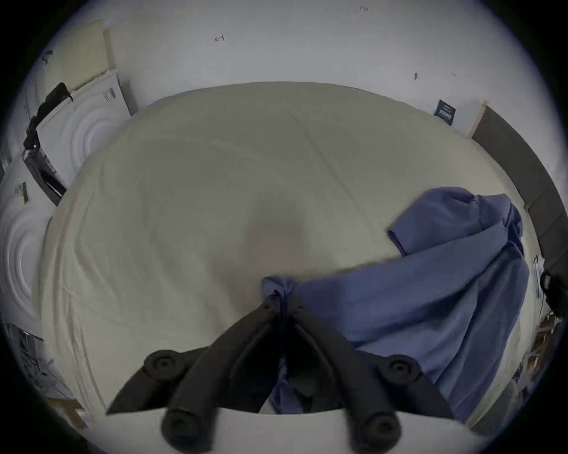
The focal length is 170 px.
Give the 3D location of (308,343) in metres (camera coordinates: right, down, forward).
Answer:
(0.011, 0.052, 0.064)

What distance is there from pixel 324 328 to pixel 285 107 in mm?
389

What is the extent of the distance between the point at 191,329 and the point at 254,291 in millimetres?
60

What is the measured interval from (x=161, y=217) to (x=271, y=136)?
7.35 inches

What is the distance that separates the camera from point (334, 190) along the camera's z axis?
16.9 cm

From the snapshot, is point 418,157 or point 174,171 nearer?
point 174,171

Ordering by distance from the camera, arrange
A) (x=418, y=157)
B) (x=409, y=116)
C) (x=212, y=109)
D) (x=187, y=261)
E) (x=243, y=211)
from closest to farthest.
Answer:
(x=187, y=261), (x=243, y=211), (x=418, y=157), (x=212, y=109), (x=409, y=116)

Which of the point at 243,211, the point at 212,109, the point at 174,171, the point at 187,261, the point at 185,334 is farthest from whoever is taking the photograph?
the point at 212,109

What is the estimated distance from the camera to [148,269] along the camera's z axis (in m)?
0.121

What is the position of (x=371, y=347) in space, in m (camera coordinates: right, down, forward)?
(0.075, 0.103, 0.108)

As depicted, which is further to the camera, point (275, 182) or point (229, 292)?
point (275, 182)

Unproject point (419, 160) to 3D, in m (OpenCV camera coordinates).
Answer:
(0.239, -0.119, 0.220)

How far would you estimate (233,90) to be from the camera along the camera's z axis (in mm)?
463

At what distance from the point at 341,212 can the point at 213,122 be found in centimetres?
29.6

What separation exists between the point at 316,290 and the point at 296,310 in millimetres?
39

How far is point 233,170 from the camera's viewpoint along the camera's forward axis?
184mm

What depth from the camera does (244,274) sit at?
4.88 inches

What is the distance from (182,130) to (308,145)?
0.849 feet

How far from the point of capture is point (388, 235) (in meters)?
0.144

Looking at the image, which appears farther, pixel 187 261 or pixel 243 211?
pixel 243 211

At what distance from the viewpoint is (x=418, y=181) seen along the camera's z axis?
188mm

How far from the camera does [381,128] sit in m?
0.276

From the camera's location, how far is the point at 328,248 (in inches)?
5.34
